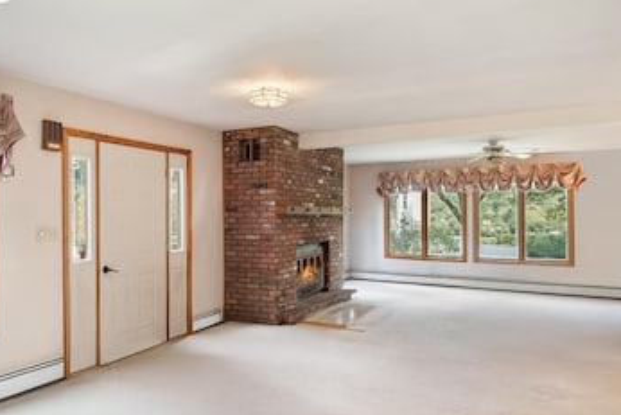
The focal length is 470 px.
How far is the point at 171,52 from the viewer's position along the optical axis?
9.79ft

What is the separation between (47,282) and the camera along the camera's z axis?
353 cm

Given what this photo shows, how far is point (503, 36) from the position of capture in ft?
10.0

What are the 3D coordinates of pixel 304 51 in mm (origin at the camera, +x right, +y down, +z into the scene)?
(-66, -1018, 3092)

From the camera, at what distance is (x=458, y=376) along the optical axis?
4.20 meters

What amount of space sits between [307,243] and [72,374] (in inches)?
144

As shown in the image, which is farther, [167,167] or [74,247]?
[167,167]

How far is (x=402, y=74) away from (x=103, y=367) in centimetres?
354

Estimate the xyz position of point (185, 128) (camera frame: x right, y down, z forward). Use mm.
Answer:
(-1467, -912, 5249)

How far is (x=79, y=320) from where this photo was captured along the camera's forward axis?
3.81 m

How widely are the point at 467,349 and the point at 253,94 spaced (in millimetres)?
3370

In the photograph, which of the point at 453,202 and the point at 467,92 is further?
the point at 453,202

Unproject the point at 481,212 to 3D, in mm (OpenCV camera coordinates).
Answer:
(3120, 106, 9446)

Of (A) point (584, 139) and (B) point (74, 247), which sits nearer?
(B) point (74, 247)

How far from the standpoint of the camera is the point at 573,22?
2877 millimetres

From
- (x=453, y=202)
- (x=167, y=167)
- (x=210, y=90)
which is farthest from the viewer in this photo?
(x=453, y=202)

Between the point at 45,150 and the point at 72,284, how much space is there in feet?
3.82

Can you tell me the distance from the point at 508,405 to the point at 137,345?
127 inches

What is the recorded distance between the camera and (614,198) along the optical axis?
841 centimetres

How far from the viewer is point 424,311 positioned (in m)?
6.93

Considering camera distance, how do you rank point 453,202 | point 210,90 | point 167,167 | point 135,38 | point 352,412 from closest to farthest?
point 135,38, point 352,412, point 210,90, point 167,167, point 453,202

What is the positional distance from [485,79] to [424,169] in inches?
218

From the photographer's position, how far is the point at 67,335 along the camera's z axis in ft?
12.1
